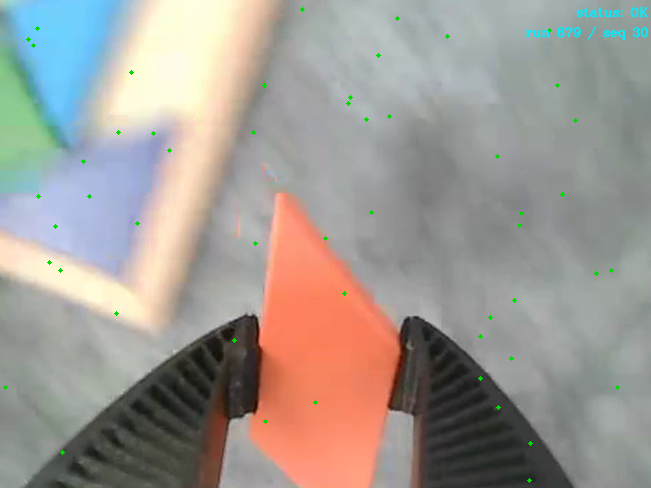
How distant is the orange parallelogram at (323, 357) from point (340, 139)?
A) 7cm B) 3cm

A

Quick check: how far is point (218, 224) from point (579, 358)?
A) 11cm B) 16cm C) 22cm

A

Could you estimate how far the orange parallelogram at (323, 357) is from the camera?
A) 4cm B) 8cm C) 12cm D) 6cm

C

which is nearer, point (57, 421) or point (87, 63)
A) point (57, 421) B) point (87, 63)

B

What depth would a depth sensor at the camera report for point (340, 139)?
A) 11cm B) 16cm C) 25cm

B

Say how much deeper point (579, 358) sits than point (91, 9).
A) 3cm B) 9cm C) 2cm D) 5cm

A

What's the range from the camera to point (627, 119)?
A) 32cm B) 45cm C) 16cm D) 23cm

C

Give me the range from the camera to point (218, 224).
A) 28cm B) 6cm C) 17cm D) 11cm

C

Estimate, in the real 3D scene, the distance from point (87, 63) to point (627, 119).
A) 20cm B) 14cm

B

